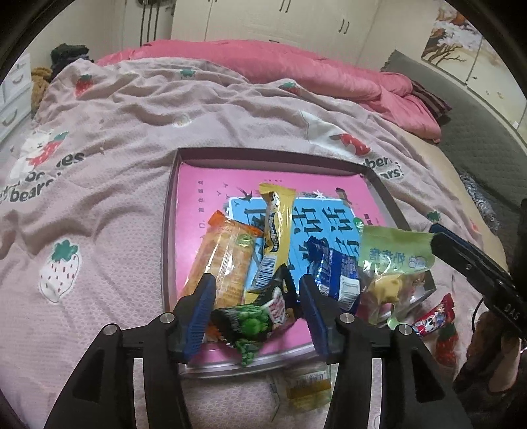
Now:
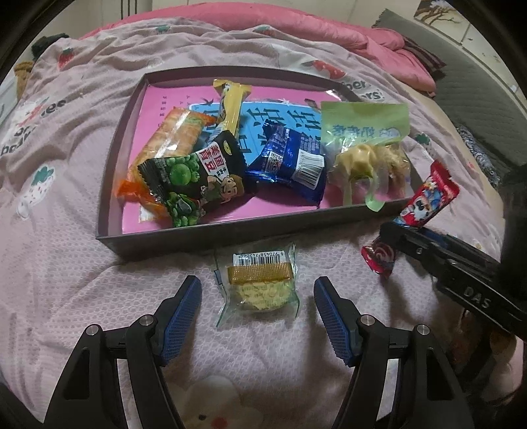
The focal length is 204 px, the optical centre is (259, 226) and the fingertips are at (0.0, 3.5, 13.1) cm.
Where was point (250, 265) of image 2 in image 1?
[303, 385]
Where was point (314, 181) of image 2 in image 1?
[349, 305]
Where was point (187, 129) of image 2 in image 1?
[240, 253]
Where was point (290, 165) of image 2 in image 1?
[334, 296]
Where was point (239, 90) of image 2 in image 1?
[287, 202]
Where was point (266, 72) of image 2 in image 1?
[302, 158]
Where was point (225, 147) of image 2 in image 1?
[284, 286]
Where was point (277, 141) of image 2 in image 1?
[324, 270]
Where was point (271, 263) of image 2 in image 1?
[317, 381]
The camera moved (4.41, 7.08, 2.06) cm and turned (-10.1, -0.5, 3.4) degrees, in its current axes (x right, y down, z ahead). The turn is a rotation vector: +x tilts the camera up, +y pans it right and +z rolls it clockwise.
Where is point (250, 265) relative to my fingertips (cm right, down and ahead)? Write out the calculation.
In image 1: (303, 385)
Lens distortion: too large to triangulate
Estimated depth ≈ 11.1 cm
Right of the camera = (x - centre x) * depth / focal length = (250 - 259) * 11.1 / 204 = -0.5 cm
Down from the camera = (y - centre y) * depth / focal length = (265 - 226) * 11.1 / 204 = 2.1 cm
From the fingertips = (right, down, depth) - fingertips = (-0.5, 2.1, 11.1) - (0.0, 3.5, 13.1) = (-0.5, -1.4, -2.0) cm
Between the fingers? maybe
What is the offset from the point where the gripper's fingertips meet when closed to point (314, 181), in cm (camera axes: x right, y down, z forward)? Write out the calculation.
In image 1: (349, 305)
Lens distortion: too large to triangulate
Estimated depth ≈ 14.5 cm
Right of the camera ≈ 4.1 cm
Down from the camera ≈ -3.3 cm
From the fingertips = (right, down, depth) - fingertips = (4.1, -3.3, 14.5) - (0.0, 3.5, 13.1) = (4.1, -6.8, 1.4) cm
Between the fingers? no
